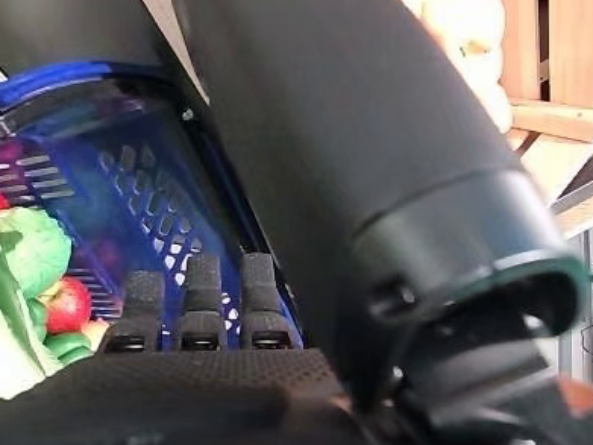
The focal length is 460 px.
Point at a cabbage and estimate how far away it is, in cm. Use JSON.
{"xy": [34, 240], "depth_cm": 44.0}
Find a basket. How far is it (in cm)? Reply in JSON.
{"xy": [88, 142], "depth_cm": 40.8}
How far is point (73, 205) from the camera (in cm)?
47.2
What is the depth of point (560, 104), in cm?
50.9
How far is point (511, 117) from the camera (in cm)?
54.6
